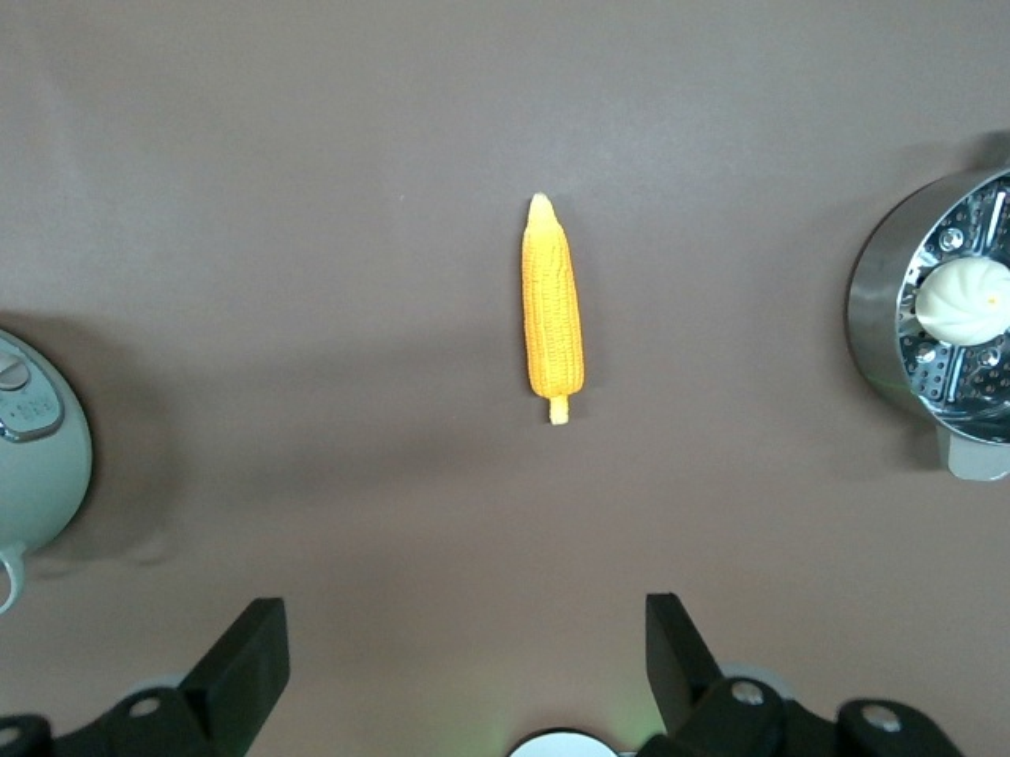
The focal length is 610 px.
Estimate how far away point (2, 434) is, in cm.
49.6
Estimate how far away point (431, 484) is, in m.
0.615
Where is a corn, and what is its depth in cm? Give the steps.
Pixel: (553, 324)
Edge pixels: (541, 194), (560, 423)
Size in the image = √((560 − 541)² + (423 − 194)²) = 230 px
Real size ≈ 20.8 cm
Distance = focal length × real size / size in the image = 610 × 20.8 / 230 = 55.2 cm
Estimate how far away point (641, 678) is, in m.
0.658
